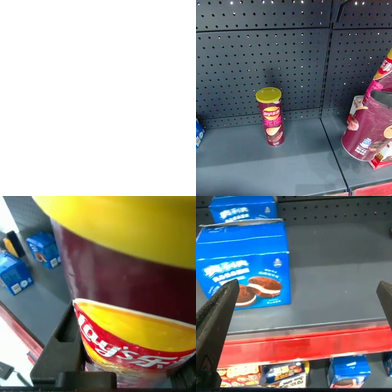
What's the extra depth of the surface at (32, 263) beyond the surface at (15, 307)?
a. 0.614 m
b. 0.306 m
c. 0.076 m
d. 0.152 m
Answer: d
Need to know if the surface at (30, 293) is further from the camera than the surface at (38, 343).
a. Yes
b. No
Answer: a
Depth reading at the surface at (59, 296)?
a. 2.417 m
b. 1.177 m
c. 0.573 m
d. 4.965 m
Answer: c
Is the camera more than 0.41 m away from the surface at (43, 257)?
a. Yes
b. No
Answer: a
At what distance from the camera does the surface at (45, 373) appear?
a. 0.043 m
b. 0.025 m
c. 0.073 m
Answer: c
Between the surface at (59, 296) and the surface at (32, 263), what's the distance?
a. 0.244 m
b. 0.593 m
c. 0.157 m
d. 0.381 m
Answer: a
